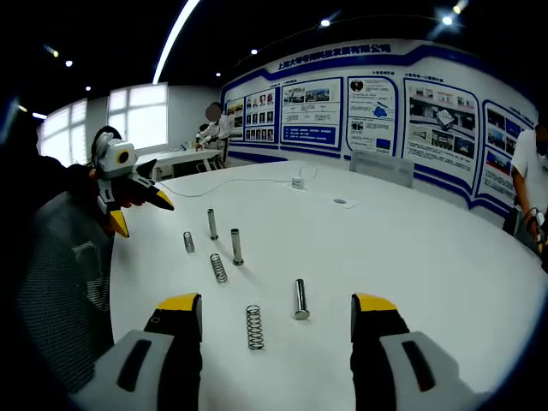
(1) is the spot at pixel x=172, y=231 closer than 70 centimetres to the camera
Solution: Yes.
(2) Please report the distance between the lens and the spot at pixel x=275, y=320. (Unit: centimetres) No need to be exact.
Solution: Somewhere near 18 centimetres.
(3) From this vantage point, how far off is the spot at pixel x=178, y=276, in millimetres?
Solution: Close to 226 millimetres.
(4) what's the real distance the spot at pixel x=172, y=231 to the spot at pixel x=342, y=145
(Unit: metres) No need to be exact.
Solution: Around 2.32 metres.
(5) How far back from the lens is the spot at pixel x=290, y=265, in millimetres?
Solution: The spot at pixel x=290, y=265 sits about 267 millimetres away.
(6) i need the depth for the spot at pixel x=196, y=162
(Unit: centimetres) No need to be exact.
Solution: Roughly 237 centimetres.
